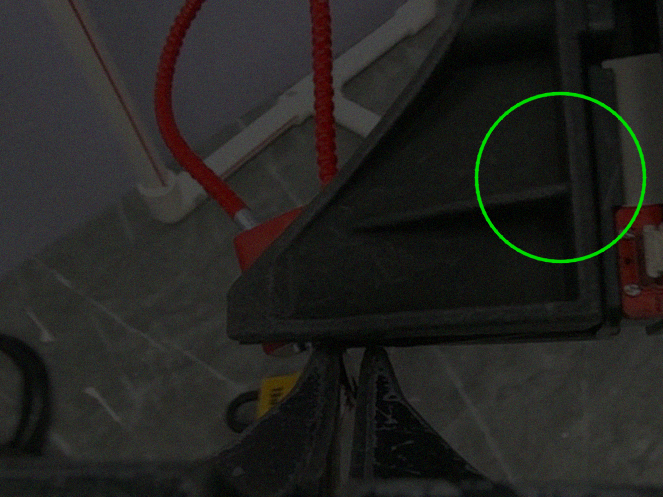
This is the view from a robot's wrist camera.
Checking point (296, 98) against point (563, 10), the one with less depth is point (563, 10).
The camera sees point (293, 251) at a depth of 13.8 centimeters.
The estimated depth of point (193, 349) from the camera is 49.9 centimeters.
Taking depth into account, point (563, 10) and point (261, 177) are 51.0 centimeters apart.
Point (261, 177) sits 60.9 centimeters from the camera.
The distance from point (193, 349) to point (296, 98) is 28.1 centimeters.
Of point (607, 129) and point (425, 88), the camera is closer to point (607, 129).
